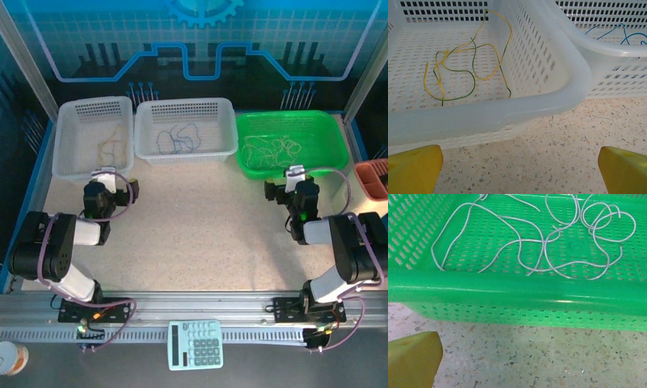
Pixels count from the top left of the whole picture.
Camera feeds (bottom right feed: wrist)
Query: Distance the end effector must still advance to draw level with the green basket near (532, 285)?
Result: 0.3 inches
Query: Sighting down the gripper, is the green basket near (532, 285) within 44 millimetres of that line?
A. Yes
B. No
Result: A
